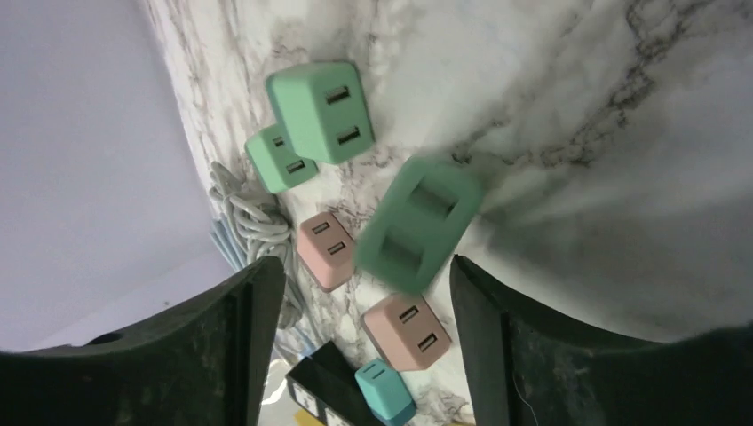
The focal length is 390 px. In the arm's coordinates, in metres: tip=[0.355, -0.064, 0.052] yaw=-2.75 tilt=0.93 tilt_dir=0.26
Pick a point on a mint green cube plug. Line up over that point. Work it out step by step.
Mint green cube plug: pixel (417, 226)
Where the gripper would land: (441, 218)
Error right in the picture ~ 0.014 m (measured in the arm's xy plane; from this camera angle, the point appears left of the landing spot)
Error up in the picture ~ 0.023 m (measured in the arm's xy plane; from this camera angle, the point appears below the landing spot)
Picture right, in the arm's axes = (cos(yaw), sin(yaw)) = (cos(-2.75), sin(-2.75)) = (-0.924, -0.382)
Picture up, in the arm's axes = (-sin(yaw), cos(yaw)) = (0.382, -0.924)
Move = error right * picture right + error up * picture up = 0.014 * (-0.924, -0.382) + 0.023 * (0.382, -0.924) = (-0.004, -0.027) m
Target = tip + move = (0.355, -0.064) + (-0.004, -0.027) = (0.351, -0.091) m
Length of the move = sqrt((-0.004)**2 + (-0.027)**2) = 0.027 m
Already lined up (within 0.02 m)? 0.027 >= 0.02, so no
